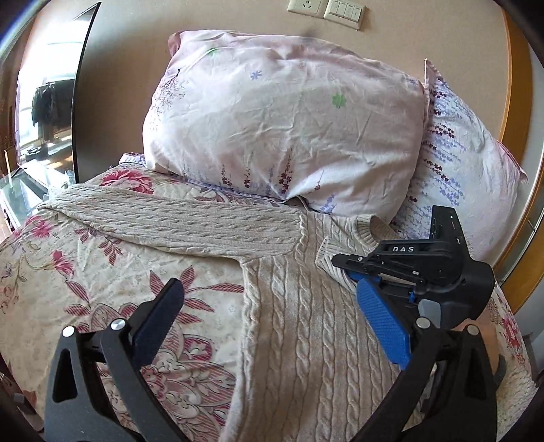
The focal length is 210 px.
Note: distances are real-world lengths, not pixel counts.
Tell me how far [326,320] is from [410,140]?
1.056ft

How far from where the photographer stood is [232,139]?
300 millimetres

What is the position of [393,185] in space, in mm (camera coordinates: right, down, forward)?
(215, -63, 317)

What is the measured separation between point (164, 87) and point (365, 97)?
374mm

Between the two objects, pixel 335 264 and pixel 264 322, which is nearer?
pixel 264 322

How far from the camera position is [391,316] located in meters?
0.069

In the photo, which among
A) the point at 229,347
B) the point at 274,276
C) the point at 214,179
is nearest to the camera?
the point at 229,347

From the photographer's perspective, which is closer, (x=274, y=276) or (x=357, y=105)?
(x=274, y=276)

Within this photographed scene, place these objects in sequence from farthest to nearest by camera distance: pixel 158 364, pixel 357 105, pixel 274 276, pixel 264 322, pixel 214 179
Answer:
1. pixel 214 179
2. pixel 357 105
3. pixel 274 276
4. pixel 264 322
5. pixel 158 364

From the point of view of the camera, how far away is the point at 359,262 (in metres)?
0.223

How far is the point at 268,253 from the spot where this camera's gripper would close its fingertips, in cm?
11.1

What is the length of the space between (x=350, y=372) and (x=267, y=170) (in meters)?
0.293

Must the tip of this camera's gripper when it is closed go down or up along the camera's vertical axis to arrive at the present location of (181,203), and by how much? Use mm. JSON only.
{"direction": "up", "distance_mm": 63}

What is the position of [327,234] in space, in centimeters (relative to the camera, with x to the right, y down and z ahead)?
(9.2, 2.0, 32.7)

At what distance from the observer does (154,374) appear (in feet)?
0.350

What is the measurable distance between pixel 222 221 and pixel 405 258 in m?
0.231

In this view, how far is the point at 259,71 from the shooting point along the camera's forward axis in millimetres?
268

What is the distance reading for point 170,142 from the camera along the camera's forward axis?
1.031 ft

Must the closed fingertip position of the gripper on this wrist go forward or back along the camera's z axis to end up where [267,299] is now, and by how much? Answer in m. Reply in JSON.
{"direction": "forward", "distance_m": 0.057}

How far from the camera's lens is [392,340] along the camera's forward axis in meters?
0.064

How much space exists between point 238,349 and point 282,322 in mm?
49

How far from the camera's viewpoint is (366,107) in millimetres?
269

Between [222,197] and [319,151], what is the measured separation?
17.6 centimetres

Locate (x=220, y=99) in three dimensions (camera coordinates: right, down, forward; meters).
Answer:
(-0.079, -0.194, 0.284)

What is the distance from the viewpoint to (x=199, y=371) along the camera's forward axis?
123mm

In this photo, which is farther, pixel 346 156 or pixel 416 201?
pixel 416 201

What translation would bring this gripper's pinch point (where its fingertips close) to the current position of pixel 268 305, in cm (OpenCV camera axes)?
(-0.2, 4.3, 5.2)
